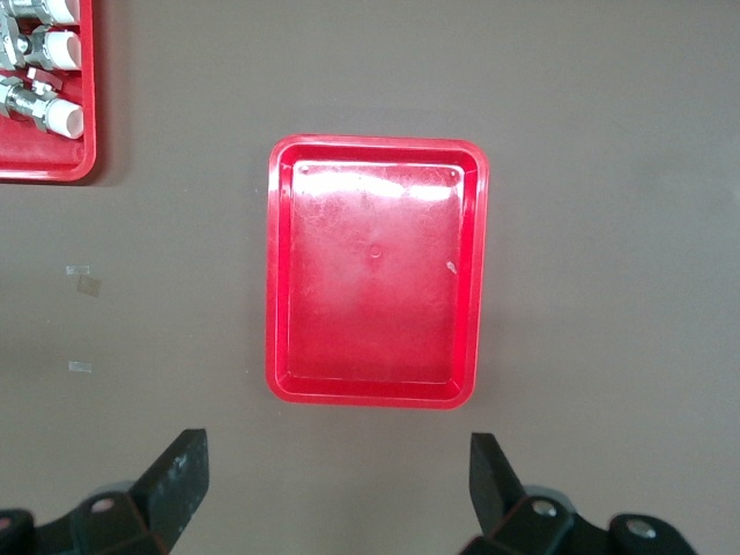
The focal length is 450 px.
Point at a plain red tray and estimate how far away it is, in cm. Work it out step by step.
Location: (376, 219)
Opposite edges: (370, 405), (380, 138)
Size in pixels = sqrt((380 - 370)^2 + (405 - 138)^2) = 267 px
True size ≈ 33.3 cm
Depth = focal length * true size / size in pixels = 450 * 33.3 / 267 = 56.1 cm
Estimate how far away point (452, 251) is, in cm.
57.7
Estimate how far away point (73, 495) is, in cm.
62.3
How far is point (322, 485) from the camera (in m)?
0.614
